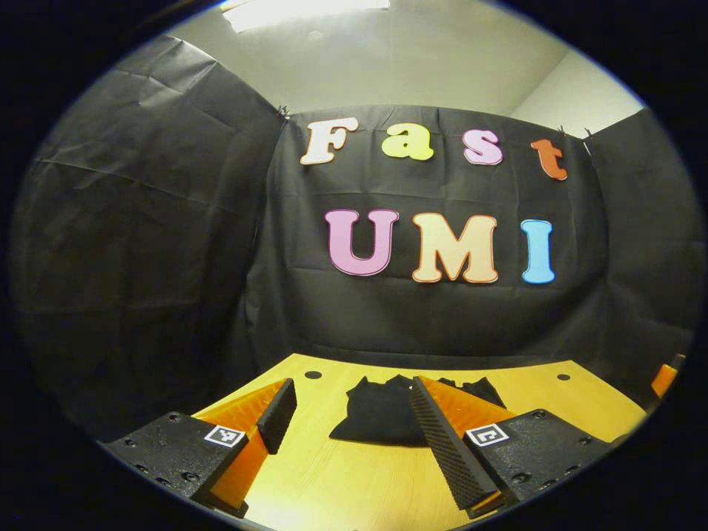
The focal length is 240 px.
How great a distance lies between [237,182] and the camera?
2.818ft

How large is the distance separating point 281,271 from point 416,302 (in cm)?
60.2

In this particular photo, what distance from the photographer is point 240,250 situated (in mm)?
910

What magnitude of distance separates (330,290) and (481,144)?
0.985 m

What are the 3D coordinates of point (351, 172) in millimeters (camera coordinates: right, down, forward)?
(-12, -461, 953)

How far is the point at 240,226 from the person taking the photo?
0.911 meters

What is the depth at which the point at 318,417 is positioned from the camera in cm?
39.4

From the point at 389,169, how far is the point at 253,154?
0.647 metres

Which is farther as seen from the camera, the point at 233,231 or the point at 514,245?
the point at 233,231

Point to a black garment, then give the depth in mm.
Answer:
(382,417), 378 mm

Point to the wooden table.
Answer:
(341, 487)

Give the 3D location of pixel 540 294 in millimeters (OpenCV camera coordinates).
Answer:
(691, 120, 655)

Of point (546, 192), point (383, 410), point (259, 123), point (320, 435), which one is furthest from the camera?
point (259, 123)

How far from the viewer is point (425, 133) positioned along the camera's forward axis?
2.779ft

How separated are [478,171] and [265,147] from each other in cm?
102.0

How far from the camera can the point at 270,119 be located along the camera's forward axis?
0.991m

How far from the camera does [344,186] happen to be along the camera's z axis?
959mm

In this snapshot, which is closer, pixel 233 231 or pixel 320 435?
pixel 320 435

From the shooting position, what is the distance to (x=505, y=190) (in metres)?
0.739
